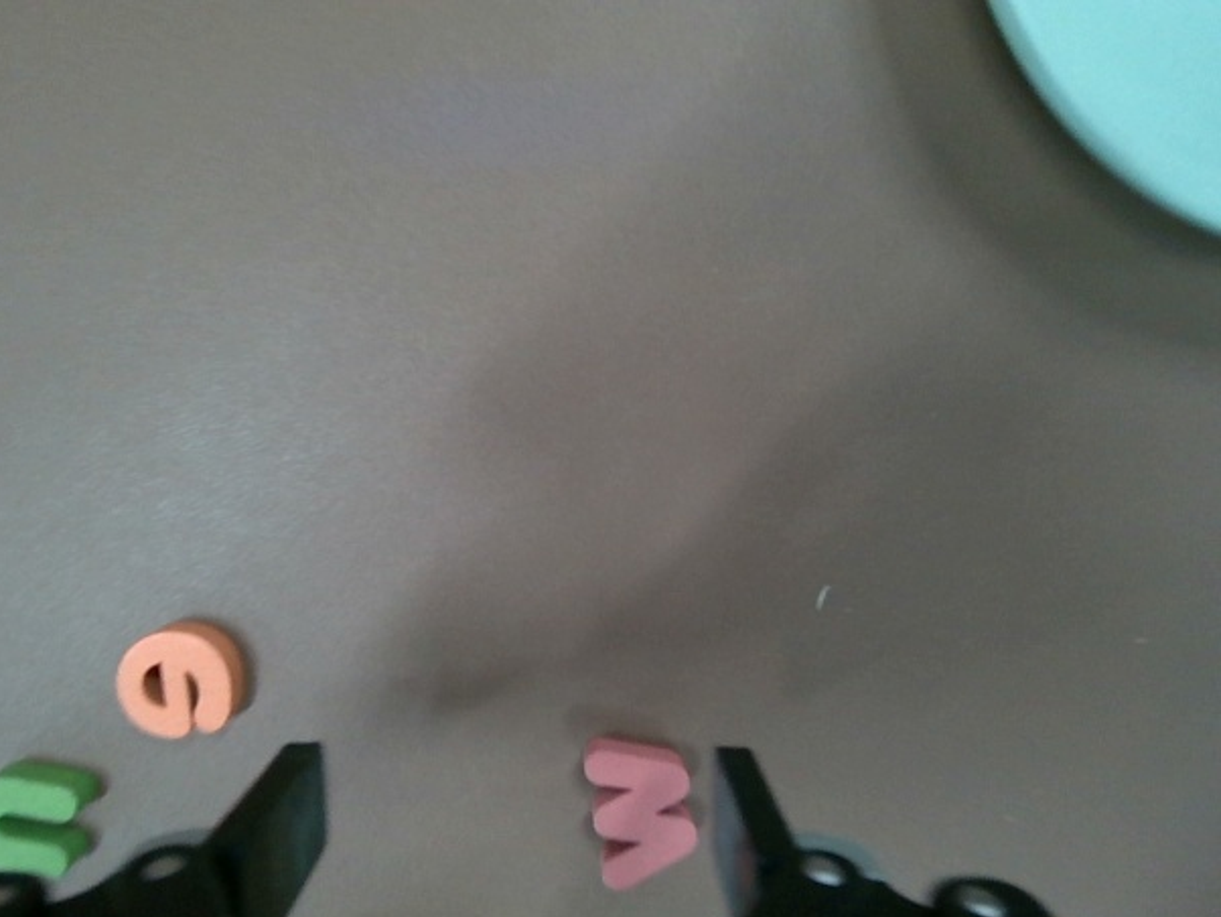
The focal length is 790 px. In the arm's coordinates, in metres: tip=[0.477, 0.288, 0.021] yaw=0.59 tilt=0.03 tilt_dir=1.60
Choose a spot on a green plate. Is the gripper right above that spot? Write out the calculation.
Green plate: at (1118, 104)
Going straight down, the gripper lands at: (529, 725)
Gap right in the picture ≈ 0.129 m
Gap up in the picture ≈ 0.140 m
Picture right, in the arm's axes = (cos(yaw), sin(yaw)) = (cos(0.59), sin(0.59)) = (0.831, 0.556)
Picture up, in the arm's axes = (-sin(yaw), cos(yaw)) = (-0.556, 0.831)
Move = gap right × picture right + gap up × picture up = 0.129 × (0.831, 0.556) + 0.140 × (-0.556, 0.831) = (0.029, 0.188) m
Goal = tip + move = (0.477, 0.288) + (0.029, 0.188) = (0.506, 0.476) m
Distance to move = √(0.029² + 0.188²) = 0.190 m
Lined up (within 0.02 m)? 0.190 ≥ 0.02, so no
